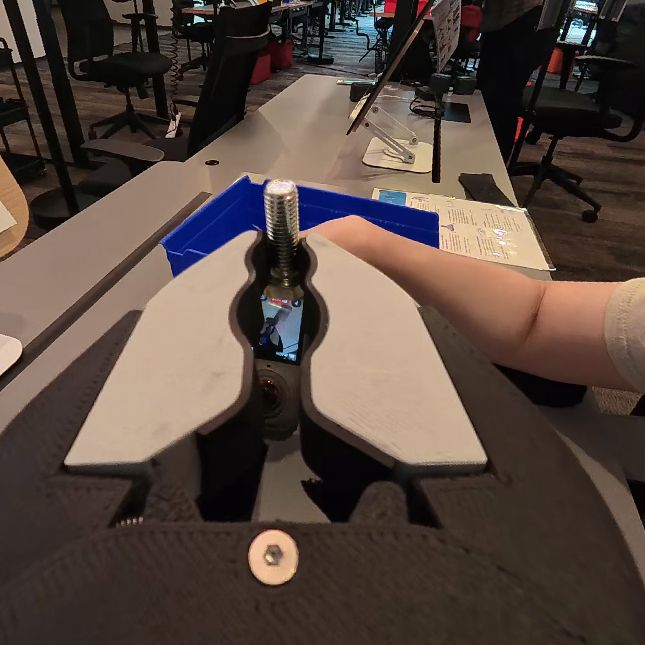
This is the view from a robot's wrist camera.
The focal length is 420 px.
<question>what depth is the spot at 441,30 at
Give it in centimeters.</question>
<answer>248.4 cm.</answer>
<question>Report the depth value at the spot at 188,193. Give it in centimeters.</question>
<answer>75.4 cm.</answer>
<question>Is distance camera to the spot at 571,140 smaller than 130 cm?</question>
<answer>Nope.</answer>
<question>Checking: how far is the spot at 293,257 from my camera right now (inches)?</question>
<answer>4.9 in.</answer>
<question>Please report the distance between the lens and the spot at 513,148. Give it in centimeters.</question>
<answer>204.6 cm.</answer>
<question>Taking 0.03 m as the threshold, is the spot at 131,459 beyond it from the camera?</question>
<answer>Yep.</answer>
